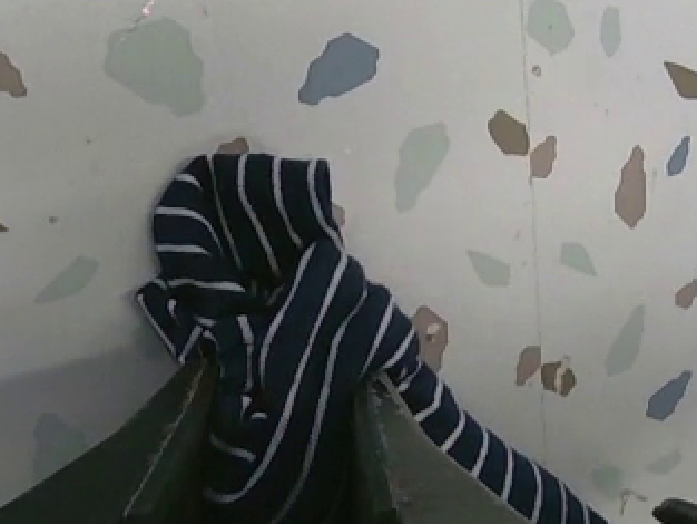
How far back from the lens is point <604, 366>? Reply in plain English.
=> Estimated at 234 mm.
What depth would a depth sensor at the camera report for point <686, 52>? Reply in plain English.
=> About 225 mm.
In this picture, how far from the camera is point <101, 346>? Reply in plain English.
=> Looks like 157 mm.
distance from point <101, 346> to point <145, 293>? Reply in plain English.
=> Close to 13 mm.
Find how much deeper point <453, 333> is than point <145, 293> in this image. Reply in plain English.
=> Approximately 46 mm.
